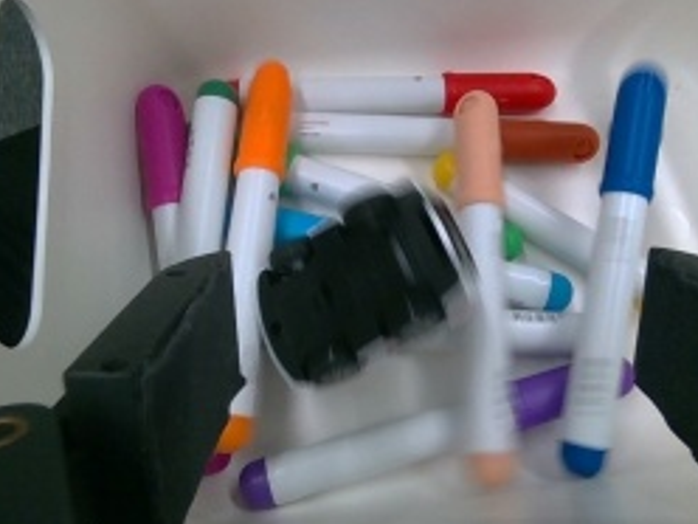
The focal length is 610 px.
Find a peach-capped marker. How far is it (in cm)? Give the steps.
Position in the image: (479, 139)
Opposite edges: (471, 94), (491, 485)
Apparent size = sqrt((491 - 471)^2 + (485 - 94)^2) = 392 px
Real size: about 13.4 cm
Distance = focal length * real size / apparent size = 610 * 13.4 / 392 = 20.9 cm
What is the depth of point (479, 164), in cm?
21.0
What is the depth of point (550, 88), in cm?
24.7
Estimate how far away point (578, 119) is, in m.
0.257
